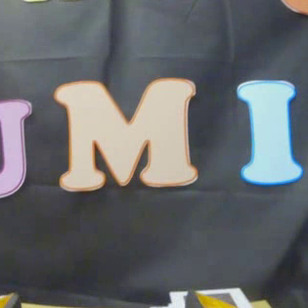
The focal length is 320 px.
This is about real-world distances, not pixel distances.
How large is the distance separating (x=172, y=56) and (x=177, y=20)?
5.46 inches

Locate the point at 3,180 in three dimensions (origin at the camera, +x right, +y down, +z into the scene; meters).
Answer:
(-0.429, 0.083, 0.843)

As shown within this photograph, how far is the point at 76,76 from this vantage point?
855 mm

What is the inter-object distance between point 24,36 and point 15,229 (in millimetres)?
669

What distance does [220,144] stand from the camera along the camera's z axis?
84.3 centimetres

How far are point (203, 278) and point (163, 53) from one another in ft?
2.384

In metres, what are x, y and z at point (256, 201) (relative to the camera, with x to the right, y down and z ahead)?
(0.280, 0.139, 0.827)

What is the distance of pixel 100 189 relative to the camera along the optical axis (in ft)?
2.766

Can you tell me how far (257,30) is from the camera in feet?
2.824

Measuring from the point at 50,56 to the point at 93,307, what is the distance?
0.837 meters

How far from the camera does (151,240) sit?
83.6 centimetres

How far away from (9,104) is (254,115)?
69.1 centimetres

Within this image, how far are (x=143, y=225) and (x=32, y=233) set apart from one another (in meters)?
0.318

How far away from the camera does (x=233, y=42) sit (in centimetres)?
86.2

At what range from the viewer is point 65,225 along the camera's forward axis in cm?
84.1

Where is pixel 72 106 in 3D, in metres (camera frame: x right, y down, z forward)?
(-0.218, -0.153, 0.850)

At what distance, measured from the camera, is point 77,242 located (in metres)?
0.840

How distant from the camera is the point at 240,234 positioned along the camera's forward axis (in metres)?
0.824
